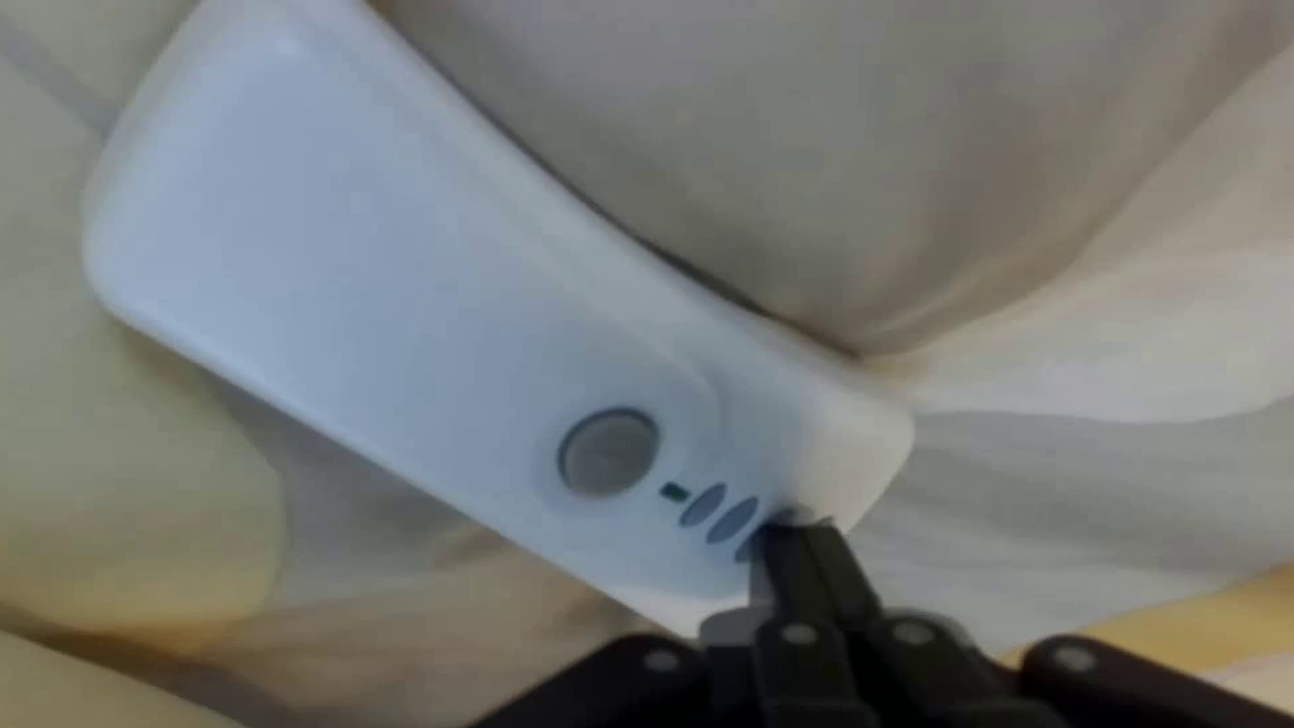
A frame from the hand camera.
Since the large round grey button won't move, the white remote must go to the right in the image to meet it.
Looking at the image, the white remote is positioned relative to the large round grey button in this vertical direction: up.
